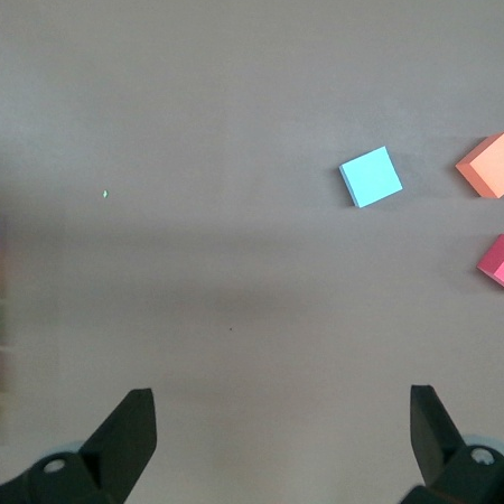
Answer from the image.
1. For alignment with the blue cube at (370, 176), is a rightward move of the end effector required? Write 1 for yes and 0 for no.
1
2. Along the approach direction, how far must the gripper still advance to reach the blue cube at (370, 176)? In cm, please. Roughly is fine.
About 40 cm
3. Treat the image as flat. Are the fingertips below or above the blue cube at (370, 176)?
Below
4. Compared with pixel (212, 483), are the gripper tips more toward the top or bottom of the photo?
Top
